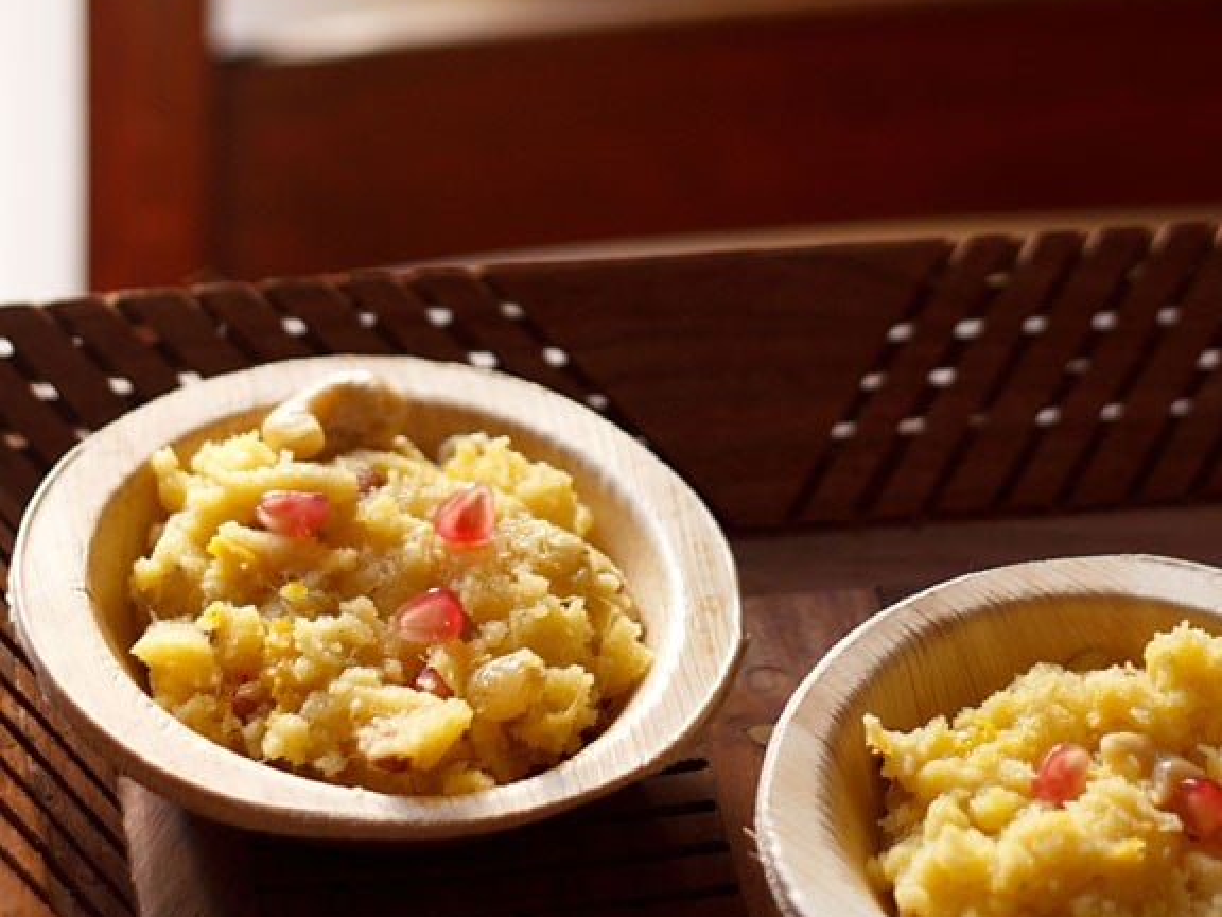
**Distance of the cashew nut at pixel (336, 414) from the lens? A rough figure will do.**
69cm.

**Taking the mashed dessert at pixel (382, 601) as the reference, how far behind it is point (1034, 64) in depth? A rough figure will do.**
29cm.

**What depth would a depth sensor at the camera report for point (860, 667)? A rough figure will do.**
65cm.

**Depth reading at point (1055, 616)? A rough figure will do.**
67cm.

**What is the distance between the mashed dessert at pixel (382, 601) and the cashew nut at pixel (336, 414), measured point to point? A rough figure will do.**
4cm.

**How much distance lies between point (860, 667) and point (1034, 64), point to point? A rough figure will do.**
33cm.

